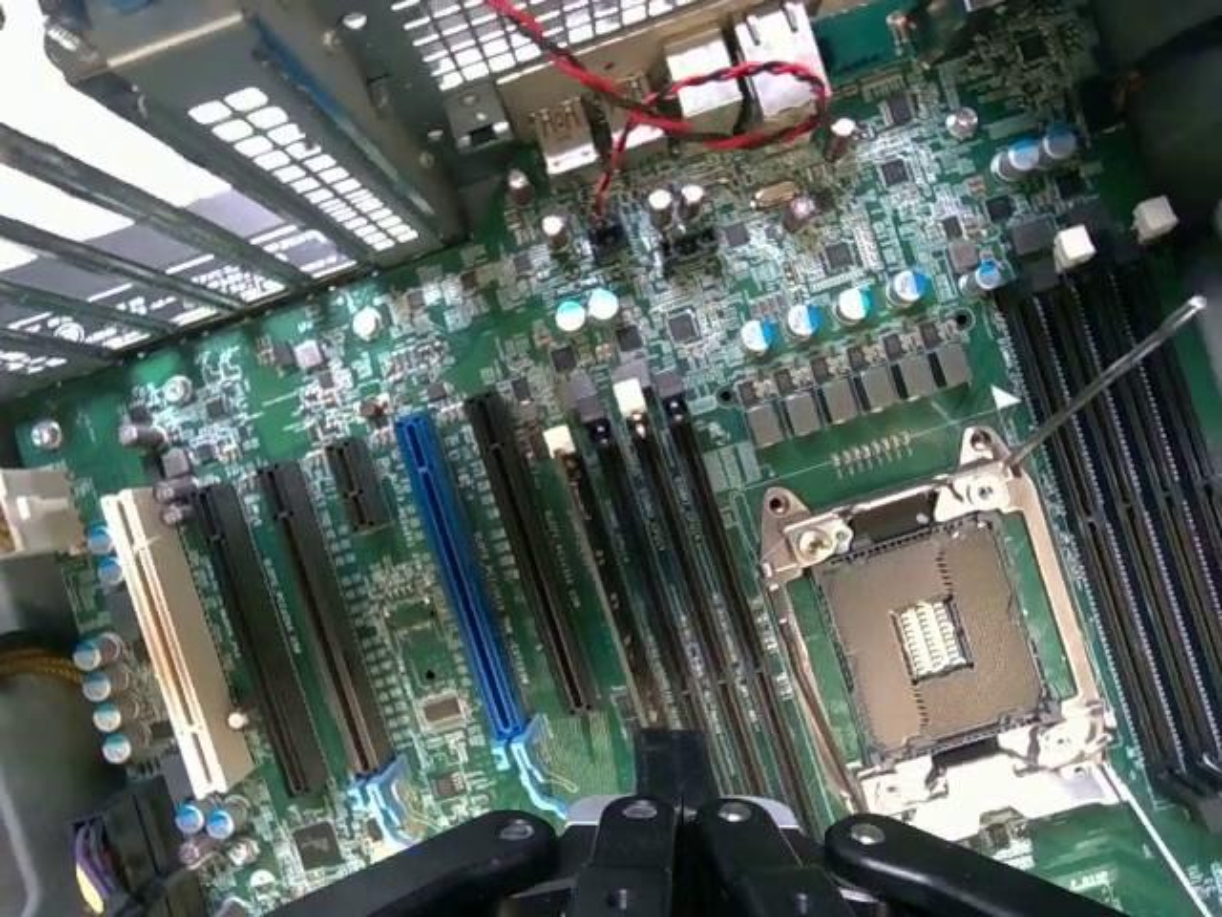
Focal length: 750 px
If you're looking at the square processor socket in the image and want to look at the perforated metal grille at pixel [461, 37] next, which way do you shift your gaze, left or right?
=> Left.
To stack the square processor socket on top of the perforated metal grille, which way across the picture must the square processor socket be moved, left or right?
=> Left.
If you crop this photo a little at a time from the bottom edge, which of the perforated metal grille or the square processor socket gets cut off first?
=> The square processor socket.
